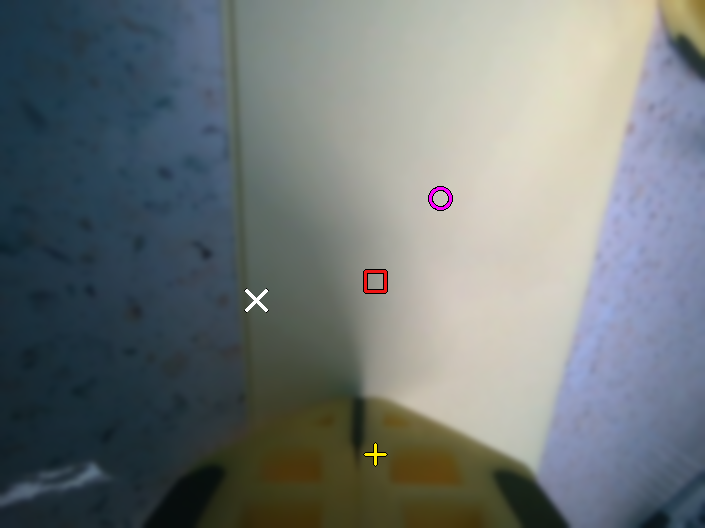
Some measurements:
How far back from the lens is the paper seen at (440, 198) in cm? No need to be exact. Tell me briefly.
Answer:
Estimated at 8 centimetres.
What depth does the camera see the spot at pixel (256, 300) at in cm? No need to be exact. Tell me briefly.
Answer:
7 centimetres from the camera.
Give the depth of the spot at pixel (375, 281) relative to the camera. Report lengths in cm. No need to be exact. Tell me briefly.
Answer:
Looks like 8 centimetres.
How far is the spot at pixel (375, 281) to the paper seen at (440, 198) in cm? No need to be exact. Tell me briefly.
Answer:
roughly 2 centimetres
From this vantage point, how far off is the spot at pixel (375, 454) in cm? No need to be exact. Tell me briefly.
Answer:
The depth is 7 centimetres.
